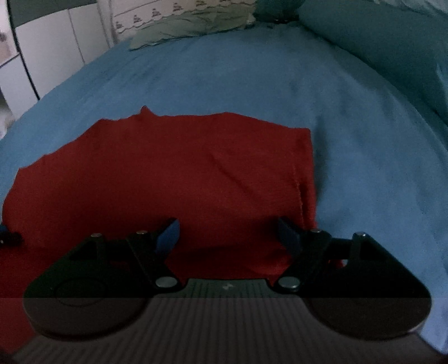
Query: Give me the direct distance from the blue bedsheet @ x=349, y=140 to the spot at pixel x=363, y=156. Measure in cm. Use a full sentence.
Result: distance from the blue bedsheet @ x=349, y=140 to the spot at pixel x=363, y=156 is roughly 2.7 cm
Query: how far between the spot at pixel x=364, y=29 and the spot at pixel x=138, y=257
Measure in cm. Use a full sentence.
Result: The real-world distance between the spot at pixel x=364, y=29 and the spot at pixel x=138, y=257 is approximately 55.7 cm.
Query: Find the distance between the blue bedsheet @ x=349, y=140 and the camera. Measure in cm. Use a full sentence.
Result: From the viewpoint of this photo, the blue bedsheet @ x=349, y=140 is 19.9 cm away.
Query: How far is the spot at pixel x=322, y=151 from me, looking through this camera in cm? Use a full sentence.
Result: By my estimate, the spot at pixel x=322, y=151 is 19.3 cm from the camera.
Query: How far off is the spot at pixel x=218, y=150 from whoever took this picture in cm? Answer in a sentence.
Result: The distance from the camera to the spot at pixel x=218, y=150 comes out to 19.5 cm.
